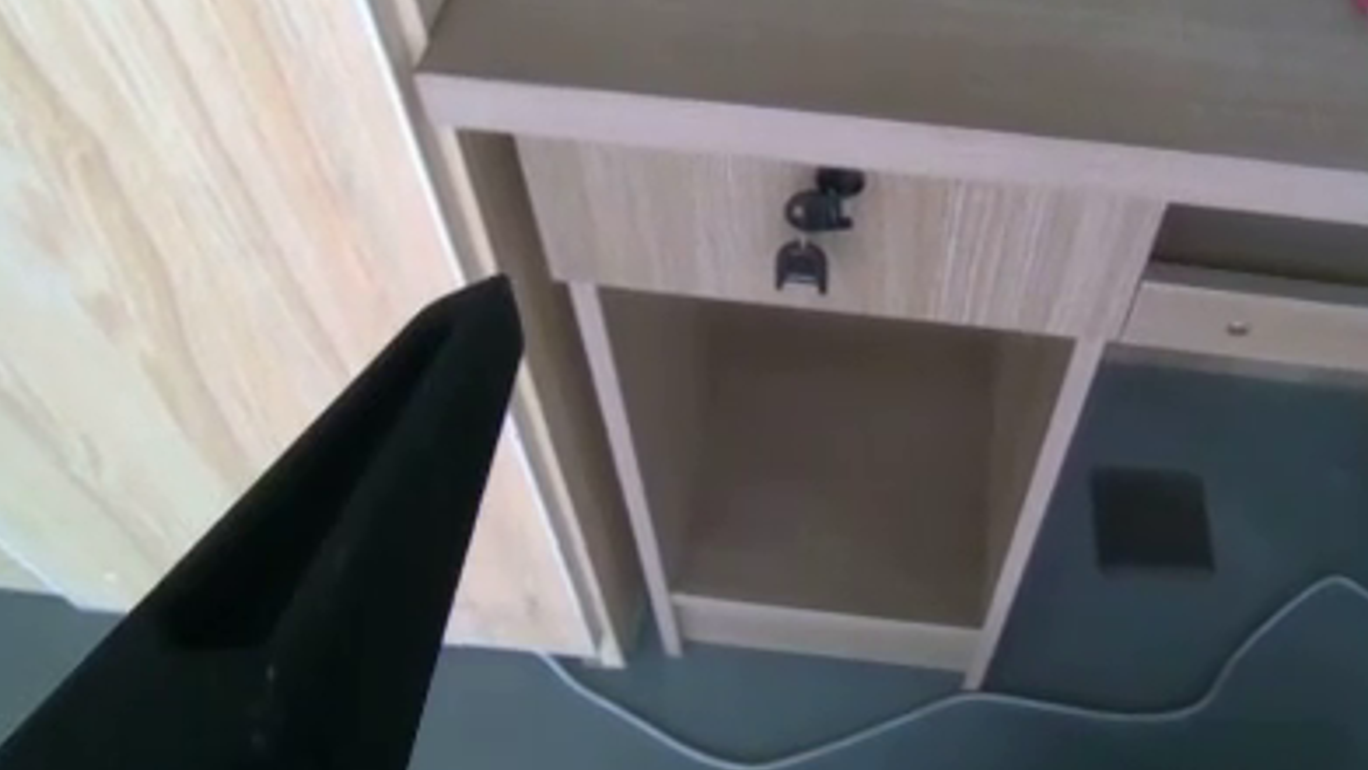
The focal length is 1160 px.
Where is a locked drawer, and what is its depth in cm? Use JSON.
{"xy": [981, 253], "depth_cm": 52.4}
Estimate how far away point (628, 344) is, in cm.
67.4
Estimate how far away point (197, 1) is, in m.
0.432
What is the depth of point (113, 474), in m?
0.731
